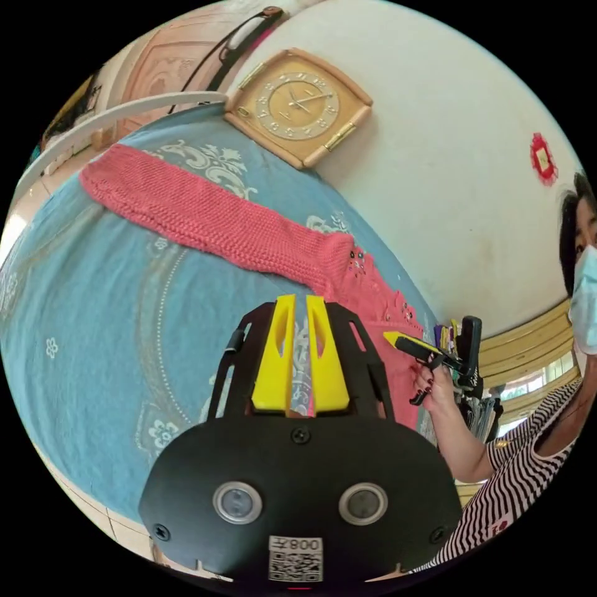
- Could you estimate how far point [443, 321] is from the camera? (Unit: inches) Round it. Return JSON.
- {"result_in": 44}
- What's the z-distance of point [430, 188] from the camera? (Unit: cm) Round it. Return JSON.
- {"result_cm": 50}
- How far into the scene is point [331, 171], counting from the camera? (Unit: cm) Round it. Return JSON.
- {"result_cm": 56}
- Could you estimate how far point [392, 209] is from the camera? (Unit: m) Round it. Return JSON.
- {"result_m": 0.62}
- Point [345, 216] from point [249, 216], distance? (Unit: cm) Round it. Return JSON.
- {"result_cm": 41}
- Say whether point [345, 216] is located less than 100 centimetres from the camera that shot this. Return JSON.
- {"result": true}
